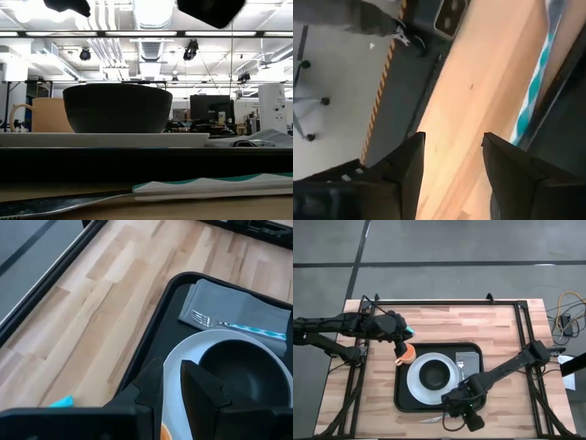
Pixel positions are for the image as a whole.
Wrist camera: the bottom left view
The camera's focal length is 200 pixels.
[request] What's the distance to the point at 172,240 from the camera position, in metres? Tell me briefly.
[reply] That's 0.576m.
[request] Which lies at a shorter distance from the camera: the point at 215,311 or the point at 238,365? Tell me briefly.
[reply] The point at 238,365 is in front.
[request] Check if the point at 109,362 is closer to camera than the point at 268,288.
[reply] yes
[request] Give me the range from the camera to the point at 33,390. Give it in metres. Tell me briefly.
[reply] About 0.377m.
[request] Could you estimate how far the point at 240,361 is from the camera, in metres? Tell me briefly.
[reply] 0.364m.
[request] In three-dimensional space, how far apart are the point at 268,288 and the point at 240,361, in metres? Tell me briefly.
[reply] Close to 0.261m.
